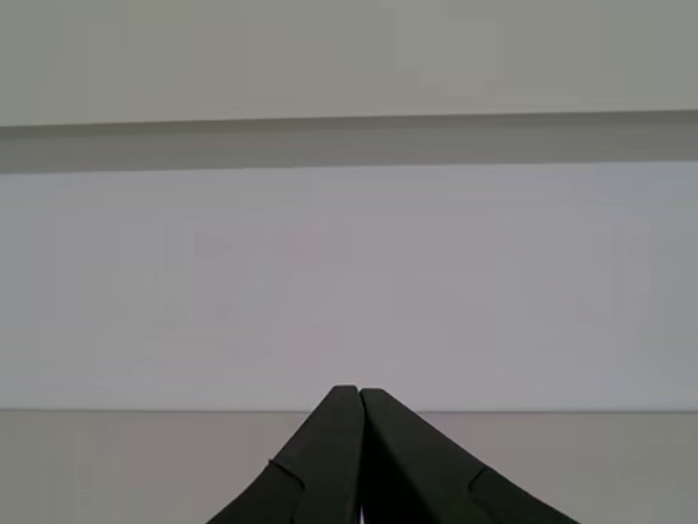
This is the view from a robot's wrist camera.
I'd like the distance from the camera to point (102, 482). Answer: 45.9 centimetres
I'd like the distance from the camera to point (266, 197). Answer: 48.3 centimetres
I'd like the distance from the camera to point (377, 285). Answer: 51.4 centimetres
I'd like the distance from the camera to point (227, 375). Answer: 54.7 centimetres
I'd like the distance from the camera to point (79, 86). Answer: 41.2 centimetres
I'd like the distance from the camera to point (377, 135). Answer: 46.4 centimetres
